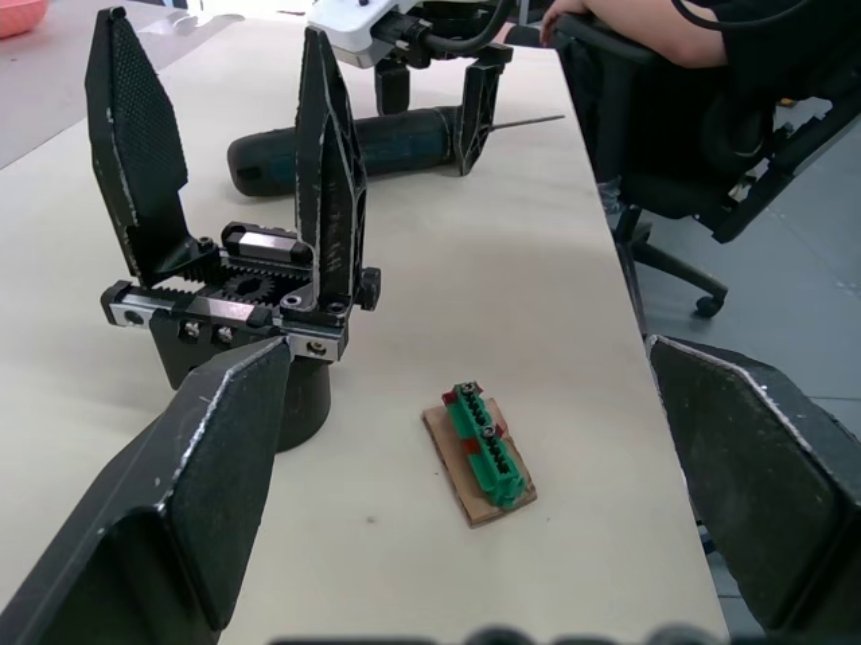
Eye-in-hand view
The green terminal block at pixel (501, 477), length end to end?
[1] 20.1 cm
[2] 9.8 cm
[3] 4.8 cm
3

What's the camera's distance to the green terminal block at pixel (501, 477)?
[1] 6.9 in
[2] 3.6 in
1

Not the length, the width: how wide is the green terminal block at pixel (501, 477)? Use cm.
1.3 cm.

